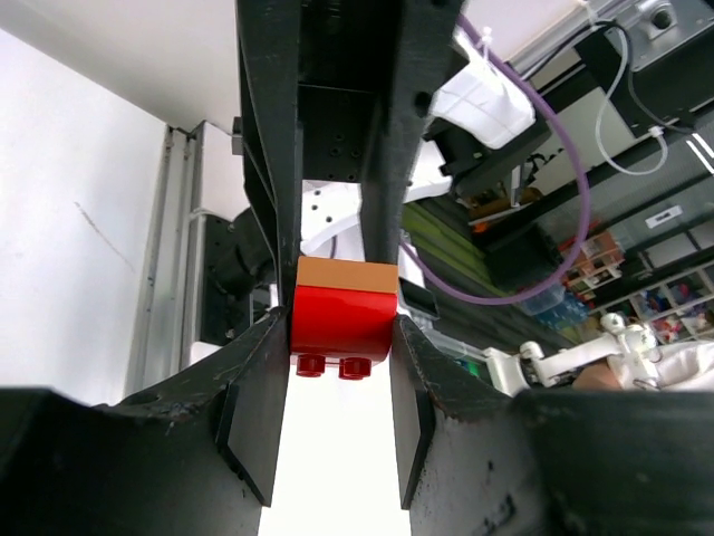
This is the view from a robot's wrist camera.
Query: Depth of point (x=74, y=42) minus depth of point (x=253, y=171)? No need to be exact. Answer in a sentence.
Result: The distance from the camera to point (x=74, y=42) minus the distance to point (x=253, y=171) comes out to 410 mm.
Query: Using depth, how far is point (x=253, y=171) from point (x=74, y=42)? No need to be exact. Answer in a sentence.
Result: The estimated distance from point (x=74, y=42) to point (x=253, y=171) is 600 mm.
Query: Estimate depth: point (x=83, y=153). No need to be exact. Answer in a sentence.
Result: The range from the camera to point (x=83, y=153) is 534 mm.
Query: What's the depth of point (x=325, y=56) in this frame? No need to be exact. Answer in a sentence.
Result: The distance from the camera to point (x=325, y=56) comes out to 166 mm.
Query: Can you tell me whether point (x=248, y=467) or point (x=558, y=41) is closer to the camera? Answer in a sentence.
Result: Of point (x=248, y=467) and point (x=558, y=41), the camera is closer to point (x=248, y=467).
Query: Please estimate how far point (x=248, y=467) lies from point (x=83, y=153). No need to be exact. Answer in a sentence.
Result: The straight-line distance between point (x=248, y=467) and point (x=83, y=153) is 574 mm.
Query: Can you measure point (x=558, y=41) to point (x=505, y=218)? No need to be exact. Answer in a sentence.
Result: The segment joining point (x=558, y=41) and point (x=505, y=218) has a length of 3963 mm.
